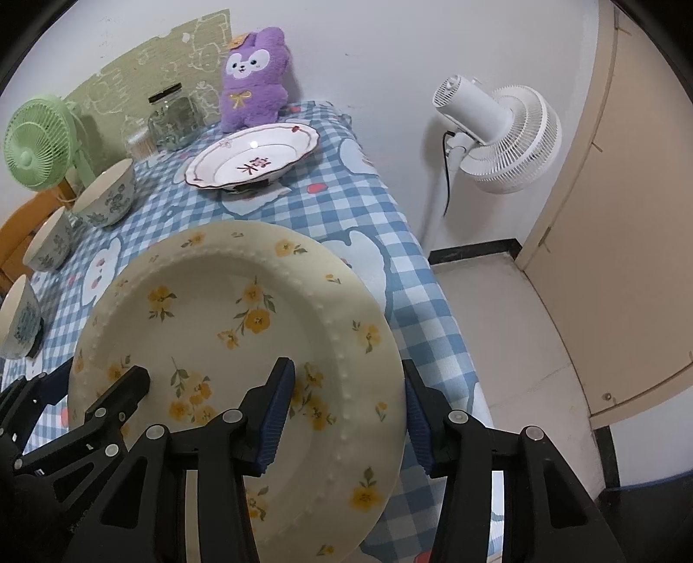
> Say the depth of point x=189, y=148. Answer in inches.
15.5 in
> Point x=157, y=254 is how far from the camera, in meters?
0.140 m
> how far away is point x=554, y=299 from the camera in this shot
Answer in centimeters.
90.6 cm
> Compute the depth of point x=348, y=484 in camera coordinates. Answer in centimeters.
8.0 cm
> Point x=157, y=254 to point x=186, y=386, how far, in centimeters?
8.5 cm
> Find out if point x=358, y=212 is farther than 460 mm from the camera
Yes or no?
no
